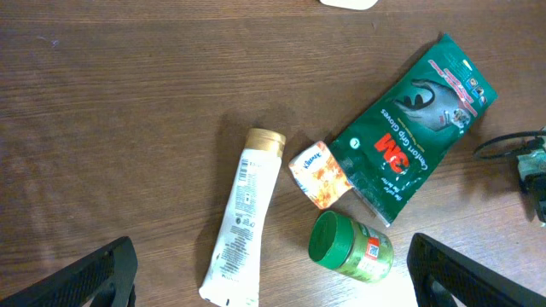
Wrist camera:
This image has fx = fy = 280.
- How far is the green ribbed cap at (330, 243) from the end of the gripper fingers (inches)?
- 9.4 inches
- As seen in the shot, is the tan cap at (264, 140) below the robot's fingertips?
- no
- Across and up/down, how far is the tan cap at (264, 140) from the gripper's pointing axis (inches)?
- 0.4 inches left, 2.2 inches down
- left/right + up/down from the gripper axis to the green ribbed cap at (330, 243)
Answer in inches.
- 2.6 inches right, 6.2 inches down
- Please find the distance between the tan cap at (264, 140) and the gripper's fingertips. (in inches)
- 9.2 inches
